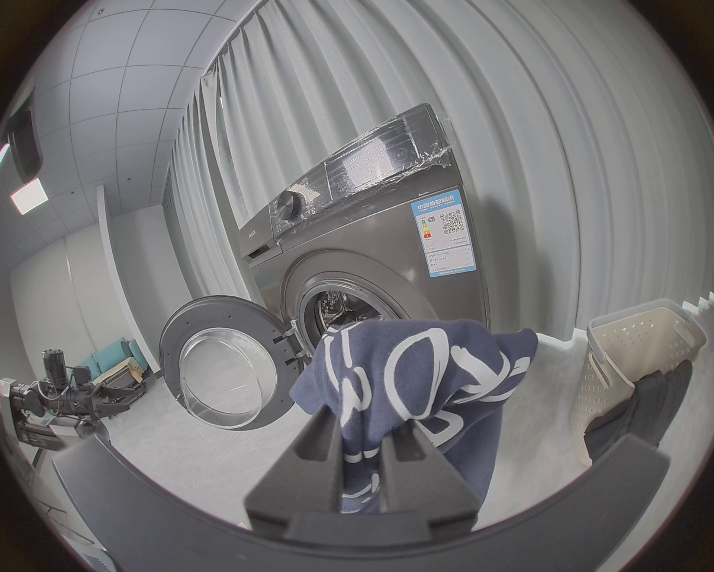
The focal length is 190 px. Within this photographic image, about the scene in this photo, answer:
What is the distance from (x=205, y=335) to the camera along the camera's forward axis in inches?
17.22

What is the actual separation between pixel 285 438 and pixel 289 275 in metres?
0.766

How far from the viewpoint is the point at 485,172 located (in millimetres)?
585

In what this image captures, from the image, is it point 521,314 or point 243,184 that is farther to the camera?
point 243,184

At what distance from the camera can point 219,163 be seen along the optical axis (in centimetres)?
112.3

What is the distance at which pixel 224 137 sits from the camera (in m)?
1.092

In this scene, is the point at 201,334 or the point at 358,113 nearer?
the point at 201,334

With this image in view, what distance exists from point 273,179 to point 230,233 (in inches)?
22.73

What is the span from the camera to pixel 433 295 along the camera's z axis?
11.25 inches

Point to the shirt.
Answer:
(417, 372)

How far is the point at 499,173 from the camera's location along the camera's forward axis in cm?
53.6

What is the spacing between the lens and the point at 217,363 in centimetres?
45.4

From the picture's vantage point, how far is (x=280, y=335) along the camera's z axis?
50.9 centimetres

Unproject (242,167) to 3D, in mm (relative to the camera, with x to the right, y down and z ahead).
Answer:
(-819, -837, 1109)

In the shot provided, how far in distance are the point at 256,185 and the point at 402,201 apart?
128.2 cm

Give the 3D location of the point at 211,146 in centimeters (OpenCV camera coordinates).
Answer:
(-122.1, -115.3, 113.2)

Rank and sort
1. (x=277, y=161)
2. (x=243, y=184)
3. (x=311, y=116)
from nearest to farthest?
(x=311, y=116)
(x=277, y=161)
(x=243, y=184)

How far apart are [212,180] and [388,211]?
5.459 feet
